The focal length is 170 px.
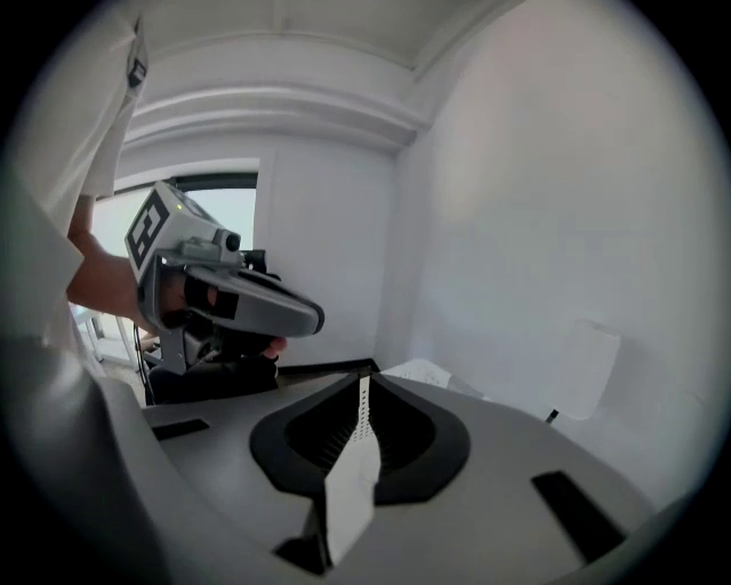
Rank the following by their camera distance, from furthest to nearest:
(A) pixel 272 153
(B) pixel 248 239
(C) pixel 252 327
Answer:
(B) pixel 248 239, (A) pixel 272 153, (C) pixel 252 327

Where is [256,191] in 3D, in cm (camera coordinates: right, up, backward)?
(-76.8, 69.4, -99.3)

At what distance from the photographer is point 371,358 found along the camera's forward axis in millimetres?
1686

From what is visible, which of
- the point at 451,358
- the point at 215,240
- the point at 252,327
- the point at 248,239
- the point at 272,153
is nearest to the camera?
the point at 252,327

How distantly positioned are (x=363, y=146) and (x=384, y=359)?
1.781 metres

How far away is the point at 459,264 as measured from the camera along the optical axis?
0.728 metres

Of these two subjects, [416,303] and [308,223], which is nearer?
[416,303]

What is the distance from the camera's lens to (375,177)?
122.8cm

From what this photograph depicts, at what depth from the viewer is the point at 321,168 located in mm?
1091

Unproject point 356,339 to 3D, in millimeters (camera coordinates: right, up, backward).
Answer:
(-86, -464, -1577)

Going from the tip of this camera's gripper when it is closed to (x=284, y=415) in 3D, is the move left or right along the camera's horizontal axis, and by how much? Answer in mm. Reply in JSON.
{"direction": "left", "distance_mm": 23}

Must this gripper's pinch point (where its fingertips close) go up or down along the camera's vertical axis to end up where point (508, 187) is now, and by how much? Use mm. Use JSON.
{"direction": "up", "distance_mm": 430}

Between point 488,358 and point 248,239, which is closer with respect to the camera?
point 488,358

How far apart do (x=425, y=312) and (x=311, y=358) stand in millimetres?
1095

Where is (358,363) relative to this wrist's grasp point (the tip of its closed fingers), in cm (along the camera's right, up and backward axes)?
(-7.4, -68.5, -154.3)

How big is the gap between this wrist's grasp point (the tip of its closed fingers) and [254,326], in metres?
0.075

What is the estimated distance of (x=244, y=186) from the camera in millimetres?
1115

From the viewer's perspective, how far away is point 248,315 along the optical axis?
101 millimetres

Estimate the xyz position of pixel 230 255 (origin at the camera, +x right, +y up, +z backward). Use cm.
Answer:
(-13.2, 3.4, -14.1)

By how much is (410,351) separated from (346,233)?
968mm

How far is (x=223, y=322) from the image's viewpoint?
0.097m

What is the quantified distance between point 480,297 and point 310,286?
44.20 inches

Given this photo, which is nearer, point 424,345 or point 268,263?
point 424,345

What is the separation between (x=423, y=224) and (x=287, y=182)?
0.977 metres

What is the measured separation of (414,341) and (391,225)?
0.892m

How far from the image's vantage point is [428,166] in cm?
86.3

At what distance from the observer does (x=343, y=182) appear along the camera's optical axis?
1.168 m
